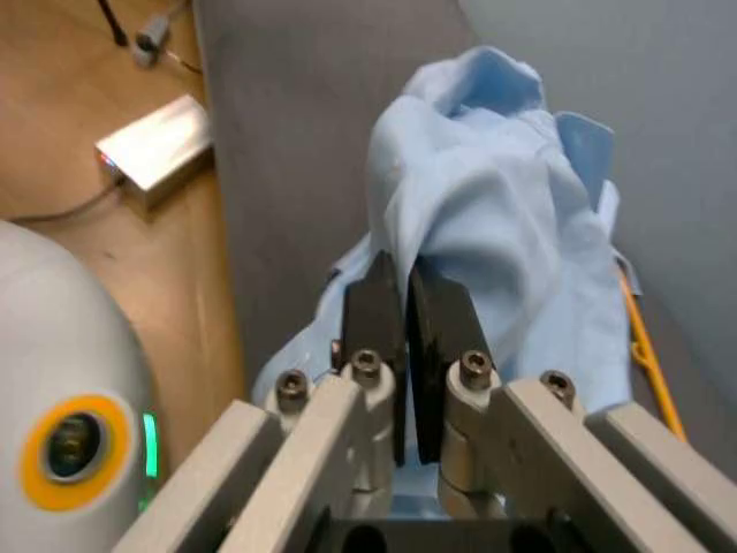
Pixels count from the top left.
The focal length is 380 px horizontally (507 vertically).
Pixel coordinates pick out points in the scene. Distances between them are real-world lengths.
The Euclidean distance from the spot at pixel 441,285 to the spot at pixel 396,266 measures 17 mm.
Looking through the camera, the spot at pixel 441,285 is about 123 mm away.
From where the picture was taken, the spot at pixel 396,266 is about 132 mm away.
The spot at pixel 442,294 is at a depth of 119 mm.
